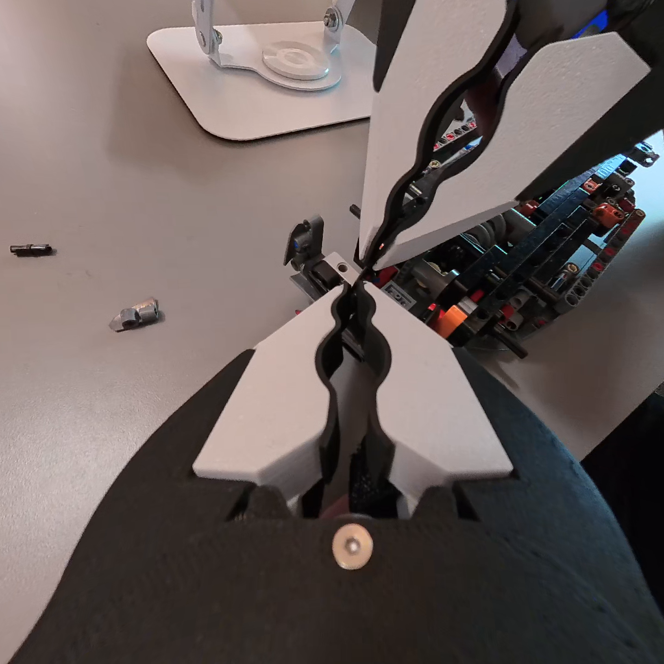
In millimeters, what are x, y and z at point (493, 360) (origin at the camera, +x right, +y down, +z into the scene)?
(99, 17, 194)

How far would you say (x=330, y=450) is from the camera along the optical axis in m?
0.074

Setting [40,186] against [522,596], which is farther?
[40,186]

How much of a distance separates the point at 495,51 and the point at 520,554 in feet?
0.390

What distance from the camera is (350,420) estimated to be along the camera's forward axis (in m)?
0.168

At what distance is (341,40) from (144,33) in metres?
0.191

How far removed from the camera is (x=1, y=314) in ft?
0.564

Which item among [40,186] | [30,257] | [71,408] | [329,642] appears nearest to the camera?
[329,642]

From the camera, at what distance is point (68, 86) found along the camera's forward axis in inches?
10.00

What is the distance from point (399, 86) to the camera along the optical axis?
3.85 inches

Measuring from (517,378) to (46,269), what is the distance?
271 millimetres

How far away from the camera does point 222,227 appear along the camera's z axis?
214 millimetres

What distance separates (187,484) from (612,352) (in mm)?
260

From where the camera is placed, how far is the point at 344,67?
12.55 inches

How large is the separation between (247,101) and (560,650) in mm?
341

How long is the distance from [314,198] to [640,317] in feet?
0.838

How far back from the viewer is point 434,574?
47 millimetres

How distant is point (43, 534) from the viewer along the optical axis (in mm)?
137

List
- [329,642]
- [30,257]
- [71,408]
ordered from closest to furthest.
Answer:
1. [329,642]
2. [71,408]
3. [30,257]

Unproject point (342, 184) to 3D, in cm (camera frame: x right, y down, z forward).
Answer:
(1.0, -11.4, 24.7)

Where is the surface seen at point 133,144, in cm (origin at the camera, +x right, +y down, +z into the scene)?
(-13.8, -13.2, 23.6)

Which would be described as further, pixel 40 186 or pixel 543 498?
pixel 40 186
